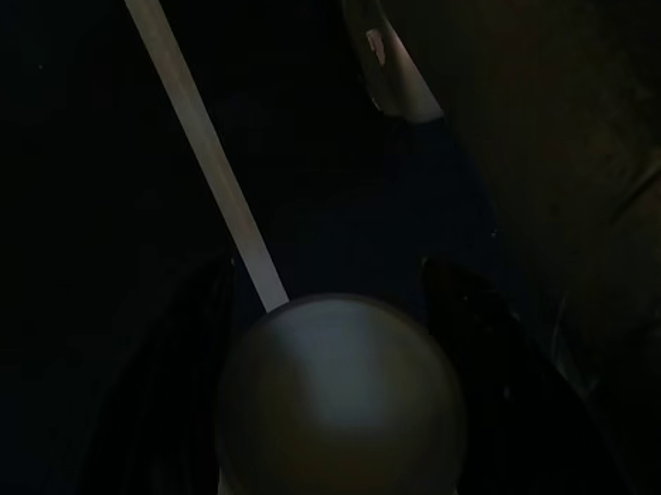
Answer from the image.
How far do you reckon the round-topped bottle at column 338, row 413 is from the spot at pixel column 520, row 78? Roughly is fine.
About 6cm
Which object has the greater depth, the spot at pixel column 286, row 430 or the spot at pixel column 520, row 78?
The spot at pixel column 520, row 78
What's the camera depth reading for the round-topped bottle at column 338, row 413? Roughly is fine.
About 8cm
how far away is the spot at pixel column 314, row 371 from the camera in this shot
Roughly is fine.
About 8cm
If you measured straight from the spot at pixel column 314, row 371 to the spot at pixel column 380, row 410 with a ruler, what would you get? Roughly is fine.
About 1cm
